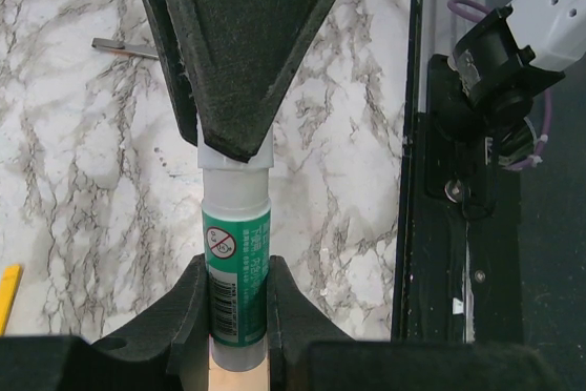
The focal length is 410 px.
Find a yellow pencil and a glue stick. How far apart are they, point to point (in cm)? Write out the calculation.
Yellow pencil: pixel (1, 308), depth ≈ 37.2 cm
Glue stick: pixel (237, 204), depth ≈ 10.7 cm
Gap in the image plane ≈ 24.7 cm
Depth gap = 37.2 − 10.7 = 26.5 cm
Straight-line distance = √(gap in the image plane² + depth gap²) = √(24.7² + 26.5²) = 36.2 cm
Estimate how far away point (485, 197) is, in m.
0.450
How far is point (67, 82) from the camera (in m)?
0.466
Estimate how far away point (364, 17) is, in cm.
54.7
